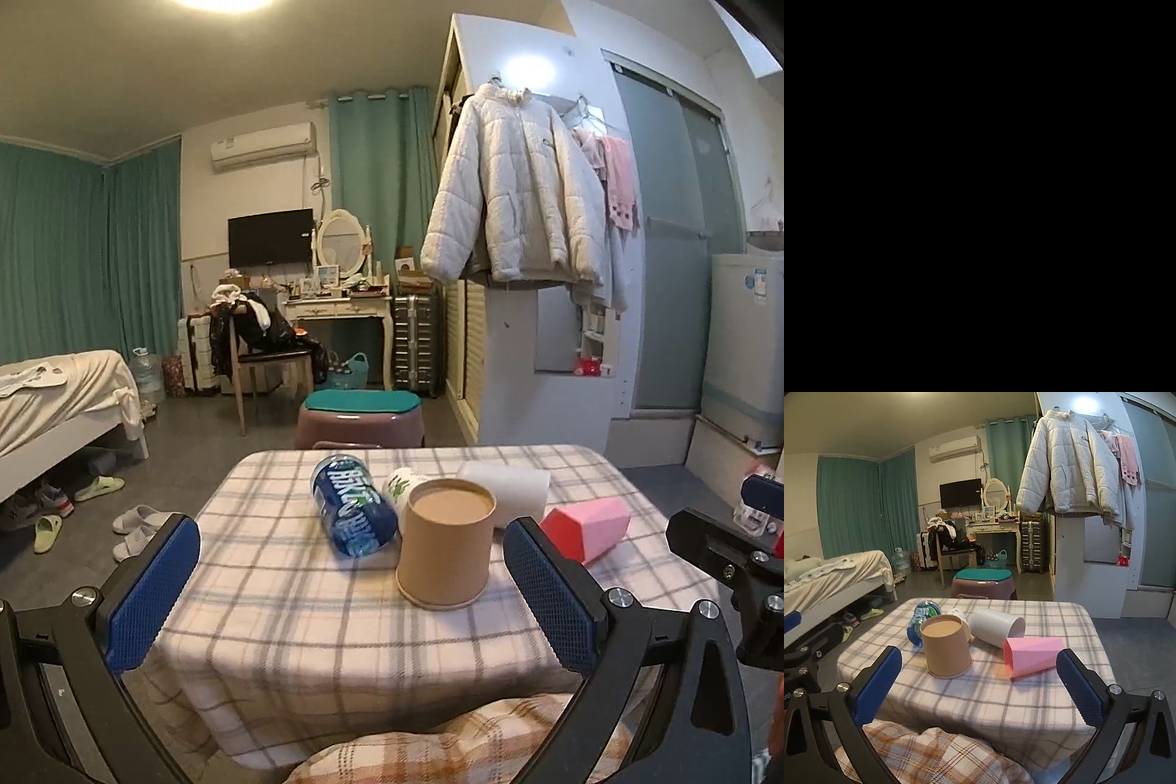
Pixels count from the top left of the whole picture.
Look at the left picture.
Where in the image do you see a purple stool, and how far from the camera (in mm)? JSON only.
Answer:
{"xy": [361, 417], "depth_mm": 909}

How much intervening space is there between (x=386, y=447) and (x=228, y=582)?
0.637 m

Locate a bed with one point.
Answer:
[3,410]

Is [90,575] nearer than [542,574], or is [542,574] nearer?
[542,574]

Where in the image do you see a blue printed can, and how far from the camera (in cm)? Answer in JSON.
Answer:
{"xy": [355, 504], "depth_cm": 32.6}

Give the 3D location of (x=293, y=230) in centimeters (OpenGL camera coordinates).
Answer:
(-75.4, 129.3, -269.4)

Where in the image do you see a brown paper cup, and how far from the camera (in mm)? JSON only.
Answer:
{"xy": [447, 543], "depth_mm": 263}

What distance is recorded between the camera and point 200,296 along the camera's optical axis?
2.915 metres

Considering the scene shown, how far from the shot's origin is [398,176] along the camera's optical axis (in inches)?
100.83

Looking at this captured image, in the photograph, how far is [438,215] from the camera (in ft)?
3.414

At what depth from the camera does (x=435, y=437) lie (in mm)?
1978

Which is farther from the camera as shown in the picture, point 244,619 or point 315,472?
point 315,472

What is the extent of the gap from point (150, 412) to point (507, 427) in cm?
231.0

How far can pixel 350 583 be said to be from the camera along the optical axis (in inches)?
12.05

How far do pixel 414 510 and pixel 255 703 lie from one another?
8.50 inches

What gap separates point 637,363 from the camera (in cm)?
138.7

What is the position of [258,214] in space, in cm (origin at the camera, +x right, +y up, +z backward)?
(-105.7, 147.3, -266.0)

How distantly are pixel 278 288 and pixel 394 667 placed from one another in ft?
9.591

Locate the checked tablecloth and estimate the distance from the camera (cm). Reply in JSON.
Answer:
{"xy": [304, 604], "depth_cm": 27.7}

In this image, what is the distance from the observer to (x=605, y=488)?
1.472 feet

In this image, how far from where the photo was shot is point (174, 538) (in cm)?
8.3

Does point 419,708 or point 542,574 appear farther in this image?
point 419,708
